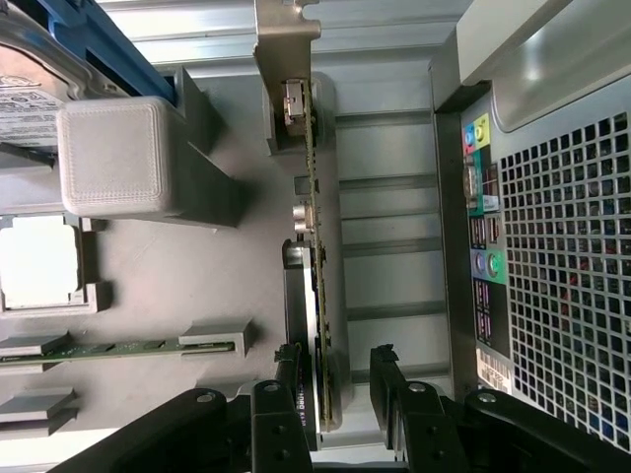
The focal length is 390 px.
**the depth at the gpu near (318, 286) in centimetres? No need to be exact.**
16

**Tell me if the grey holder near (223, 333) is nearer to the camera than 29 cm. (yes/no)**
yes

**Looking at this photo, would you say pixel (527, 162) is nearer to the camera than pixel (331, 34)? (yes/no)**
yes

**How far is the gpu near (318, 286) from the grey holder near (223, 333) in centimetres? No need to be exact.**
8

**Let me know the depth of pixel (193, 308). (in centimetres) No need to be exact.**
24

